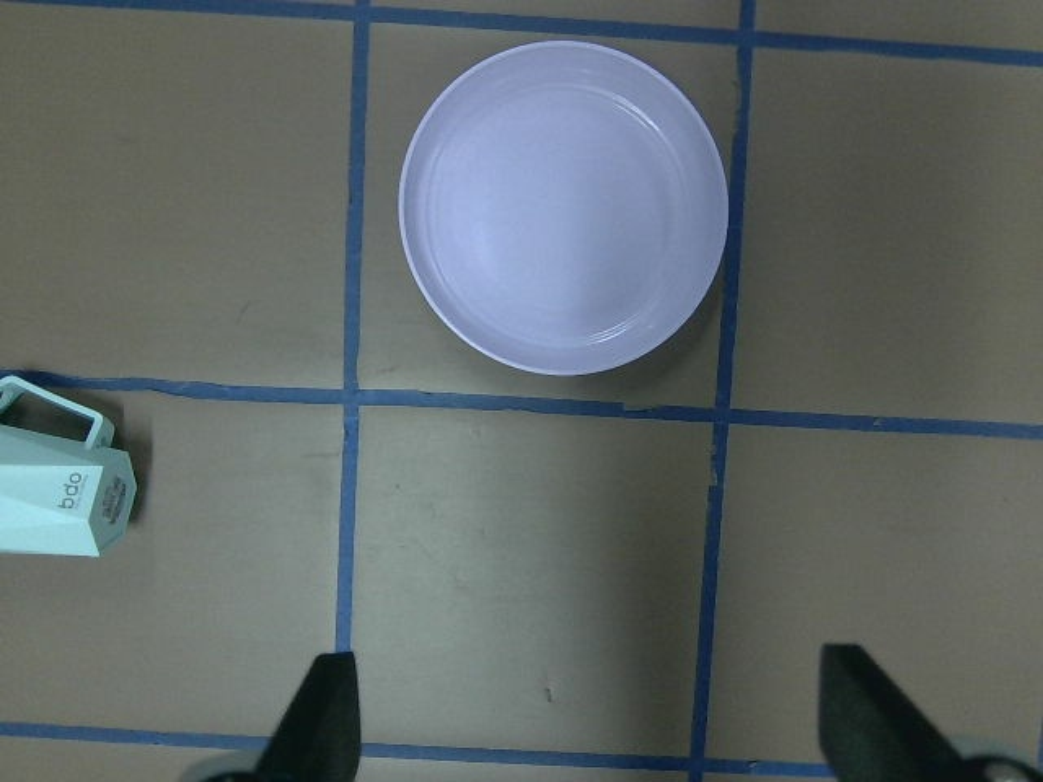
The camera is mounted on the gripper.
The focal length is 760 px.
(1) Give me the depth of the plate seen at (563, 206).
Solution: 18.9 in.
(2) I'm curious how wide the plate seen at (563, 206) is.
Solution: 7.9 in.
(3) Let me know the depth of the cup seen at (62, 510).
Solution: 17.0 in.
